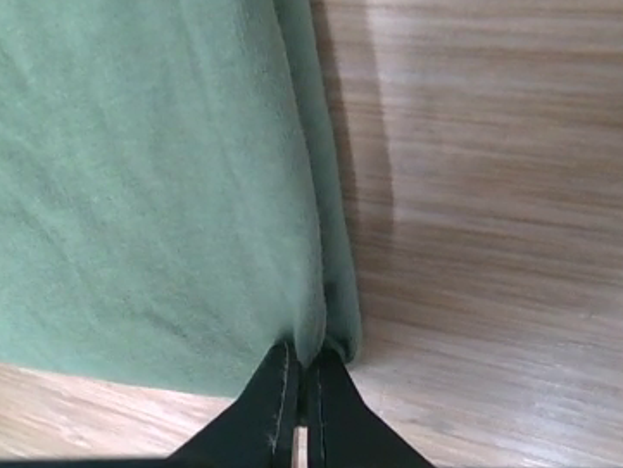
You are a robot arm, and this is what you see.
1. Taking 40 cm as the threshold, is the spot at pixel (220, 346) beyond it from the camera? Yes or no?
no
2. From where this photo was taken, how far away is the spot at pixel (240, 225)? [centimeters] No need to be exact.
14 cm
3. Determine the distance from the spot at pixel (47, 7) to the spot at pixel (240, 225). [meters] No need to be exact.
0.05 m
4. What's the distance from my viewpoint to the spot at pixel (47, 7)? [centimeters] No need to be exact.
13 cm
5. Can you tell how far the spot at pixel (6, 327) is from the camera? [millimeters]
192 mm
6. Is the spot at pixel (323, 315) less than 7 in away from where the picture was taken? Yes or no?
yes
